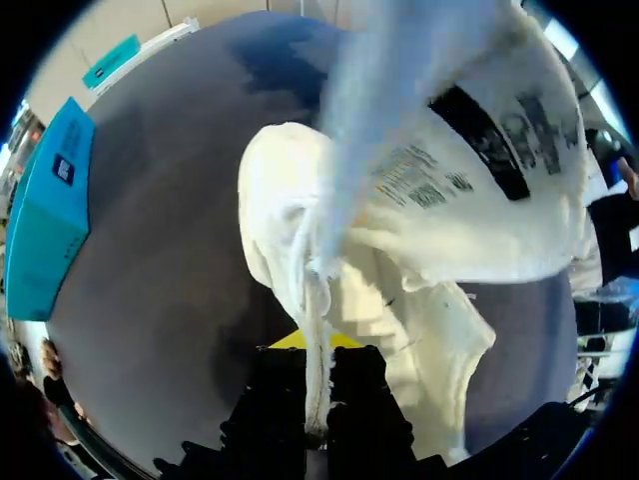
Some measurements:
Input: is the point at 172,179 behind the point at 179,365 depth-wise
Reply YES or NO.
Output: YES
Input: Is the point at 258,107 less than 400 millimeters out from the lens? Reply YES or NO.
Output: YES
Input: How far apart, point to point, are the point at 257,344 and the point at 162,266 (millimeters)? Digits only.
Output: 120
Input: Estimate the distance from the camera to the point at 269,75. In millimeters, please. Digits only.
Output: 238
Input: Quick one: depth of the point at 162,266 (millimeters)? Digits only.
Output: 167
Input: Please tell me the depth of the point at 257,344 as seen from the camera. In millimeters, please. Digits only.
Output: 157
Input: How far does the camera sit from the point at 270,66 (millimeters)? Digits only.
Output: 246
